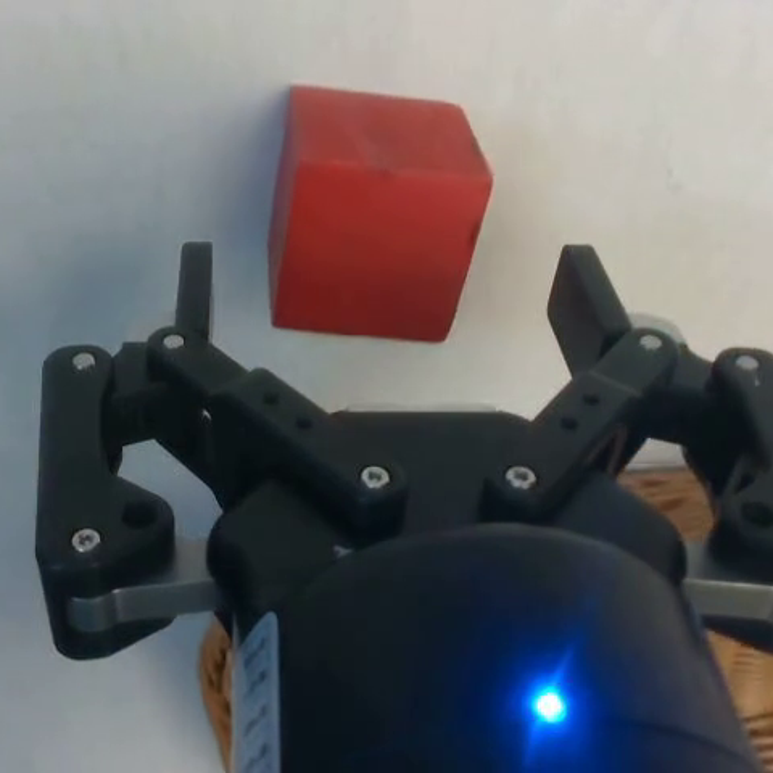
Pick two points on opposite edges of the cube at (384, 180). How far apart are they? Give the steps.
Real span ≈ 6.5 cm
Edge pixels: (367, 335), (394, 96)
Apparent span = √((394 - 367)² + (335 - 96)²) = 241 px
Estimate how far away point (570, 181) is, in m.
0.286
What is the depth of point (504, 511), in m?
0.132
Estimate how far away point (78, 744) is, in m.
0.459
